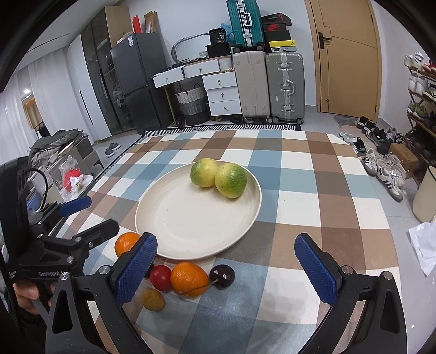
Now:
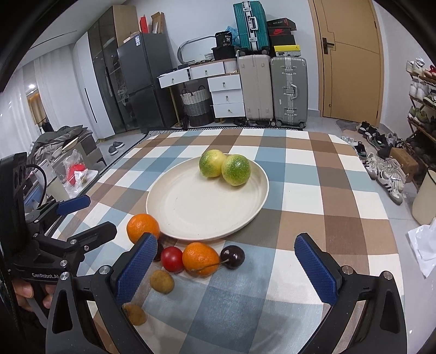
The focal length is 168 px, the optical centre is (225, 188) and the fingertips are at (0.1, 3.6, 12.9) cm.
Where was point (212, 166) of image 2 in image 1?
[204, 176]
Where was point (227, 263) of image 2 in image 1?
[217, 283]
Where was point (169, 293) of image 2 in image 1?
[161, 311]
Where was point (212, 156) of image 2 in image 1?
[204, 165]
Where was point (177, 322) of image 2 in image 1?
[169, 338]
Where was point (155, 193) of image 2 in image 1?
[145, 204]
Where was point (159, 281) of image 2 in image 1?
[150, 300]
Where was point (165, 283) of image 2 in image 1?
[156, 302]
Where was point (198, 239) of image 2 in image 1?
[187, 258]
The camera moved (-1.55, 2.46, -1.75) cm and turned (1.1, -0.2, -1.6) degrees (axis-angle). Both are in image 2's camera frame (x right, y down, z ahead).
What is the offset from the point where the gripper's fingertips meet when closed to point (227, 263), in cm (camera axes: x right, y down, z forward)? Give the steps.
Same point in image 1: (217, 283)
Lens distortion: too large to triangulate
Depth ≈ 19.8 cm
Right of the camera ≈ 0.2 cm
Down from the camera ≈ 9.5 cm
Offset = (right, down, depth) - fingertips = (0.2, 9.5, 19.8) - (0.1, 3.6, 12.9) = (0.1, 5.9, 6.9) cm
Between the fingers? no
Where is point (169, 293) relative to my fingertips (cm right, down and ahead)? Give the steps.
Same point in image 1: (161, 311)
Lens distortion: too large to triangulate
Depth ≈ 18.6 cm
Right of the camera ≈ -7.6 cm
Down from the camera ≈ 14.3 cm
Offset = (right, down, depth) - fingertips = (-7.6, 14.3, 18.6) - (0.1, 3.6, 12.9) = (-7.7, 10.7, 5.7) cm
Between the fingers? no
